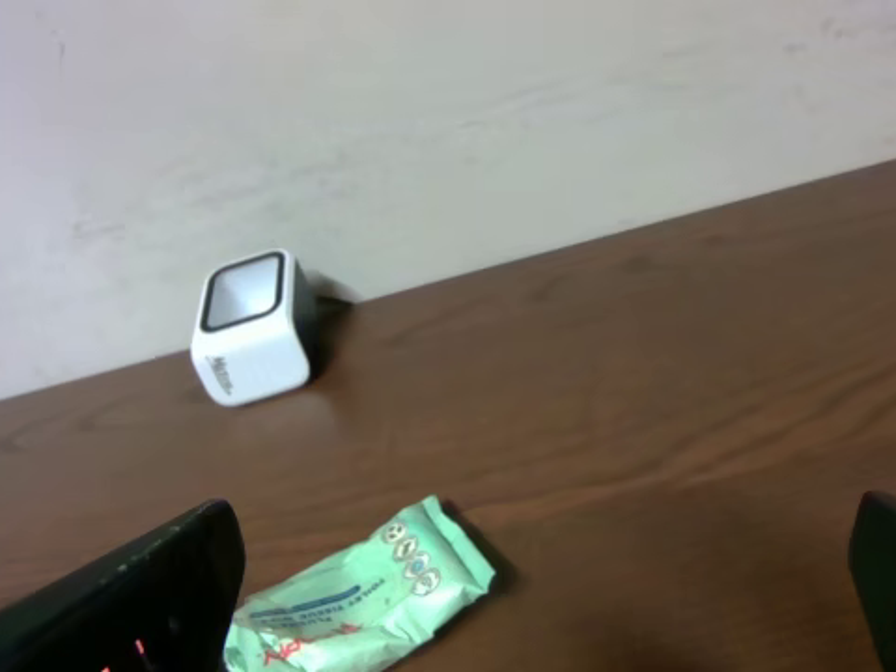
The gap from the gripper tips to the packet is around 211 millimetres.
